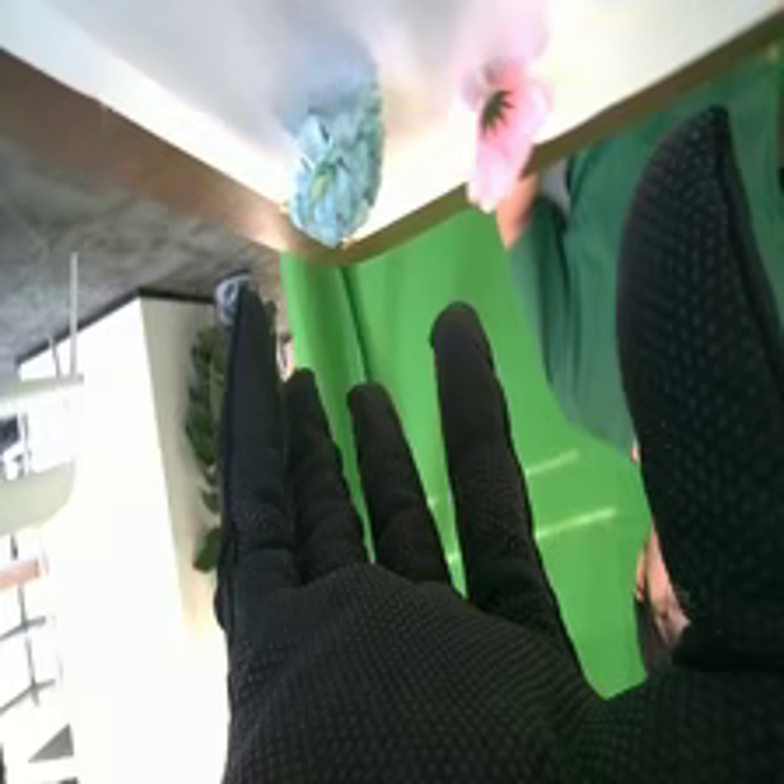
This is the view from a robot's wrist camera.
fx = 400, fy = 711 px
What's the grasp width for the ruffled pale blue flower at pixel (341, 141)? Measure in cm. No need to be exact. 3 centimeters
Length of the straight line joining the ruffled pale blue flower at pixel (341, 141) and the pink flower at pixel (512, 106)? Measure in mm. 82 millimeters
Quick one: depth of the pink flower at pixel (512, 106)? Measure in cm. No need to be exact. 18 centimeters
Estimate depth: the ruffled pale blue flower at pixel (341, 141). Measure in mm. 151 millimeters
